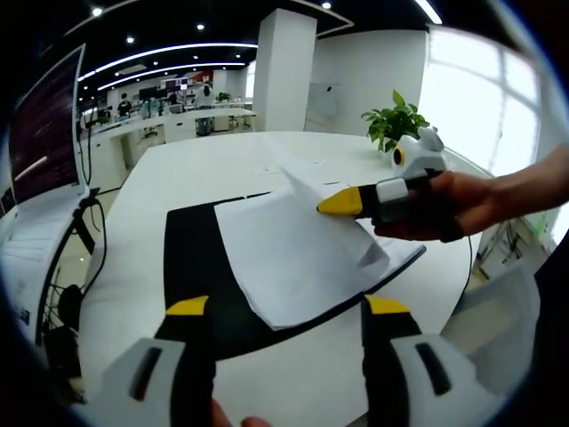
[request] Which is the far one, pixel 149,179 or pixel 306,254?
[reply] pixel 149,179
[request] Distance of pixel 243,207 from the lens?
[reply] about 15.4 inches
[request] Tell me the distance between the camera and pixel 246,261.
[reply] about 10.9 inches
[request] I want to know how far pixel 354,164 is from the camera.
[reply] about 28.8 inches
[request] Report the point-to-point distance between pixel 306,254 and pixel 346,284.
[reply] about 3.2 inches
[request] Identify the one closer to the camera: pixel 346,284 or pixel 225,143.
[reply] pixel 346,284
[request] Distance between pixel 246,261 and pixel 243,207 please
[reply] about 5.8 inches
